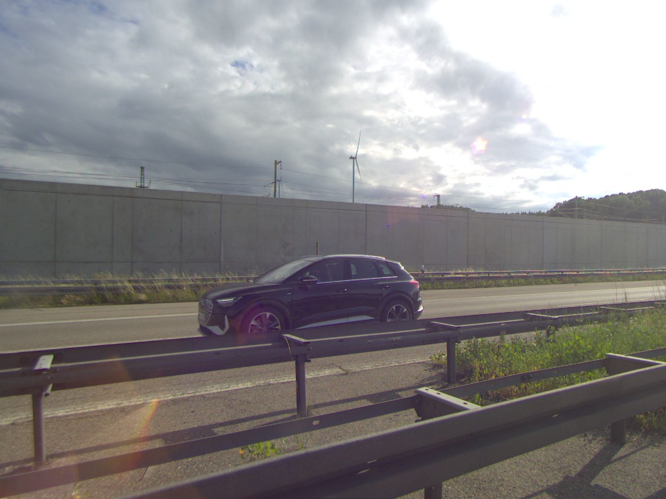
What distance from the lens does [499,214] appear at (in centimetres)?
3553

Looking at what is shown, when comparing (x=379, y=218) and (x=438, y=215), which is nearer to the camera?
(x=379, y=218)

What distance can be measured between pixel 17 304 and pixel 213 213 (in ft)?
35.5

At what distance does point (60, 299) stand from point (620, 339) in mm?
17400

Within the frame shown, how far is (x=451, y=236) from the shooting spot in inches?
1297

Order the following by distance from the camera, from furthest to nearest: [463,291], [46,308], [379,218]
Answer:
[379,218] > [46,308] > [463,291]

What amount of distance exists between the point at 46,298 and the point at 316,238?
49.7 ft

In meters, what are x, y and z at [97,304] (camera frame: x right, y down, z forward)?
(-8.18, 1.83, 14.61)

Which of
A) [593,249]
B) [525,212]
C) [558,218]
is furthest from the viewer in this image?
[593,249]

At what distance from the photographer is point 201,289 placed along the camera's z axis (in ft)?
58.0

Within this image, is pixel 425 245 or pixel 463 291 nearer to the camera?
pixel 463 291

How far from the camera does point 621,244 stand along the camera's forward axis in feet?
149

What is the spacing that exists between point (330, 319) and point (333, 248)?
2010 cm

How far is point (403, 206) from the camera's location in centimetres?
3051

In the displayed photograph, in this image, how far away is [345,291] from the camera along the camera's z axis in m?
7.76

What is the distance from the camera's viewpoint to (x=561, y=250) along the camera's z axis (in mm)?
39894

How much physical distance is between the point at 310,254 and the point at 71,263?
13.0 metres

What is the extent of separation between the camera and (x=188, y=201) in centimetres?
2334

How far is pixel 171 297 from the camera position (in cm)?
1691

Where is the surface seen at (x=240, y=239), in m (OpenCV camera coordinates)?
(-5.50, -0.60, 24.72)

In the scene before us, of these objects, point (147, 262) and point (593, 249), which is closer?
point (147, 262)

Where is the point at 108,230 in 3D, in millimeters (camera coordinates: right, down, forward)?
(-11426, -942, 21434)

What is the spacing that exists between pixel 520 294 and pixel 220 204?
16.7 metres
